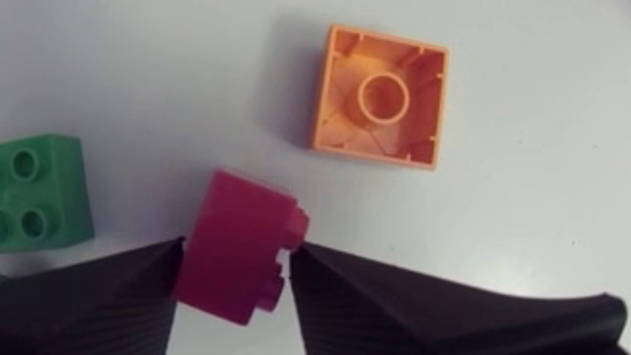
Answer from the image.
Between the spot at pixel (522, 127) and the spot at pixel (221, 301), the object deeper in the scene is the spot at pixel (522, 127).
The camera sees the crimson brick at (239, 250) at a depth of 98 mm.
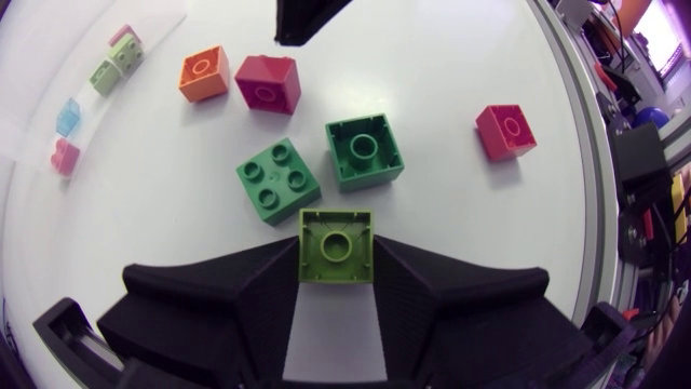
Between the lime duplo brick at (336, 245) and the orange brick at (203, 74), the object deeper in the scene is the orange brick.
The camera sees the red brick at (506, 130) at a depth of 124 mm.
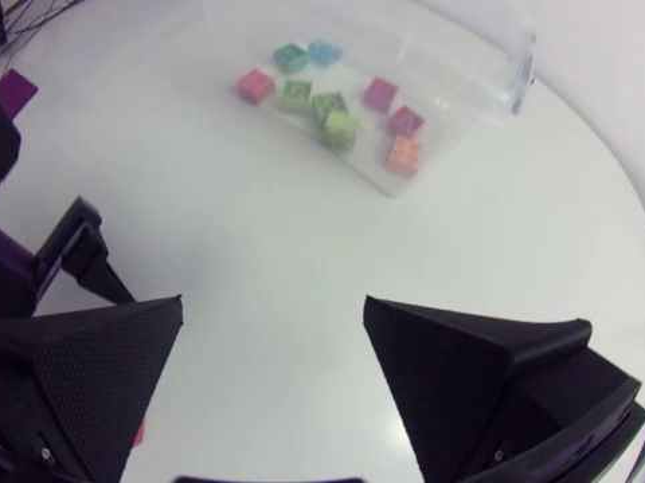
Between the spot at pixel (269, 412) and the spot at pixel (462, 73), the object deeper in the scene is the spot at pixel (269, 412).
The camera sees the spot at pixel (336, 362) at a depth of 247 mm.
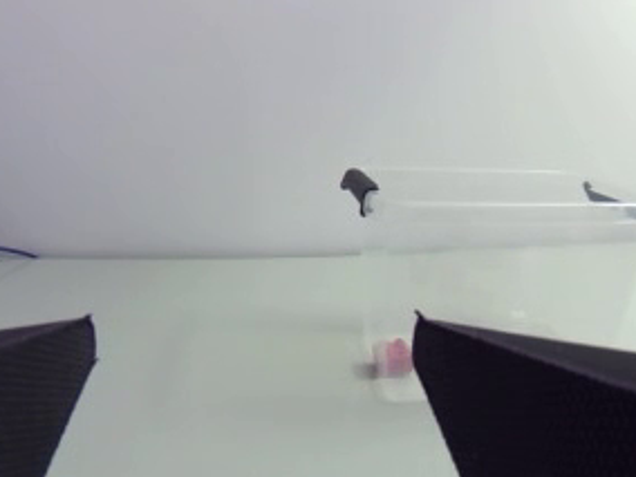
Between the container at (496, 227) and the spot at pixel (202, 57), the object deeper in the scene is the spot at pixel (202, 57).
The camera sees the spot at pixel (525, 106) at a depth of 827 mm.
